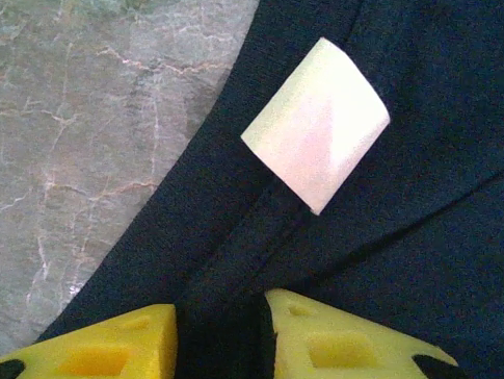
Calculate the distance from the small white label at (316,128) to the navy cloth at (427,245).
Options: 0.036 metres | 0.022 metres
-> 0.036 metres
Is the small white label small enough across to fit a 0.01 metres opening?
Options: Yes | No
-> No
